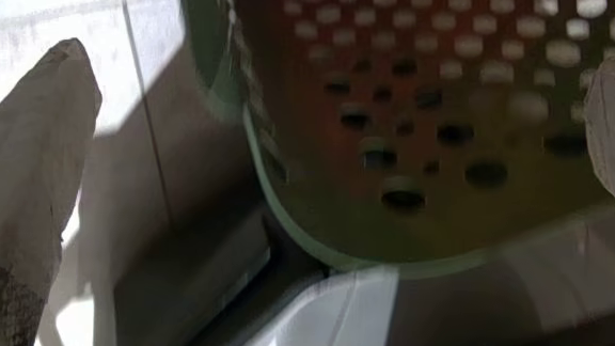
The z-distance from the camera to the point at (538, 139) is 30.6 cm.
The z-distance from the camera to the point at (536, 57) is 34.8 cm.
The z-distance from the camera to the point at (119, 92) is 52.8 cm.
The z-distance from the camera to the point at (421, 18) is 38.4 cm.
